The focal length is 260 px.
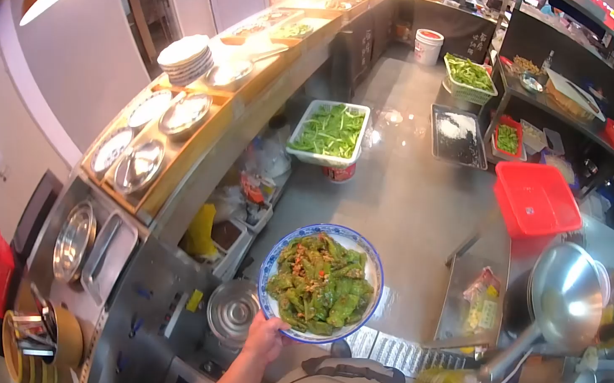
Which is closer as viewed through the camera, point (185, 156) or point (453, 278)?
point (185, 156)

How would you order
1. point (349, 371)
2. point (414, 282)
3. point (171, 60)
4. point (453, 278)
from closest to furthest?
point (349, 371)
point (171, 60)
point (453, 278)
point (414, 282)

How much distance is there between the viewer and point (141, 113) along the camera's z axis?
102.5 cm

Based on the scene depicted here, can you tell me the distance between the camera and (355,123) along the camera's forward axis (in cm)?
158.1

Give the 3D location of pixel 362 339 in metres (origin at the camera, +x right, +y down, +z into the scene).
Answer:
(0.273, 0.788, 1.190)

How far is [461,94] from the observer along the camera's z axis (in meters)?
1.534

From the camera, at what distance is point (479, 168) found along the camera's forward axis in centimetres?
144.5

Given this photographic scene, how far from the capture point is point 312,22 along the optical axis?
135.0cm

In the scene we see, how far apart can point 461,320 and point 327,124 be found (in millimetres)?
1368

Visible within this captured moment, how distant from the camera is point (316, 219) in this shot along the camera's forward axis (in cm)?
165.2

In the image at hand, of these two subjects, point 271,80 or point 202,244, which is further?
point 202,244

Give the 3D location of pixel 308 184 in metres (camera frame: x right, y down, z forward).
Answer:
(0.009, -0.052, 1.816)

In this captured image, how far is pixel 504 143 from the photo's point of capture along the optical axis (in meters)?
1.457

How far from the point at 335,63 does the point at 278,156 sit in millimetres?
718

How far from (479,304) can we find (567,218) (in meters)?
0.630

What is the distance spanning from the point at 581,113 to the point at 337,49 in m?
1.612

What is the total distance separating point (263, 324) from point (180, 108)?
0.851 metres

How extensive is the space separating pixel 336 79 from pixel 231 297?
155.1 cm

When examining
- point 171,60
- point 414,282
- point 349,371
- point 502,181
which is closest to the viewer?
point 349,371

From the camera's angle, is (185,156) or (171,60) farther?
(171,60)

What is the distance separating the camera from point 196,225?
1.211 m

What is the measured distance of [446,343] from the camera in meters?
0.980

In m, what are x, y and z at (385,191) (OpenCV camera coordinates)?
(0.540, -0.001, 1.736)
